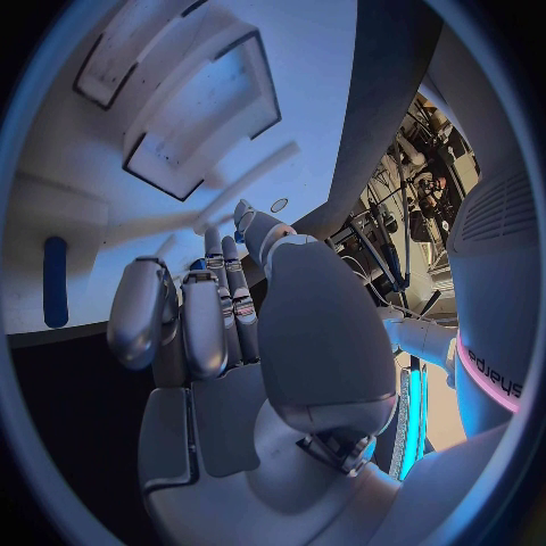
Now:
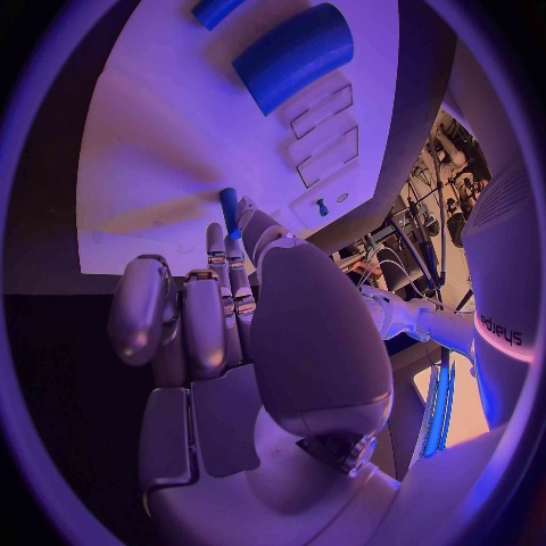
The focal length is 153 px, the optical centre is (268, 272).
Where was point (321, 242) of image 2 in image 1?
hidden
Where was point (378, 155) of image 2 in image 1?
[333, 138]
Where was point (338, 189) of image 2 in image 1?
[270, 192]
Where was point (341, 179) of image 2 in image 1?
[273, 176]
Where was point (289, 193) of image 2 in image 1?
[181, 210]
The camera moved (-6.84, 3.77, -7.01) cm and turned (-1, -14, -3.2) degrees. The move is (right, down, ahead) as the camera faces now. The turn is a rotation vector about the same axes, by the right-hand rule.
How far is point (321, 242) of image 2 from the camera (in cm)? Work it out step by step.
In image 1: hidden, so can't triangulate
Depth by eye ≈ 45.2 cm
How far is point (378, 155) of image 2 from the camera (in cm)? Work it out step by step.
In image 1: (333, 138)
Lens distortion: too large to triangulate
Depth by eye ≈ 17.1 cm
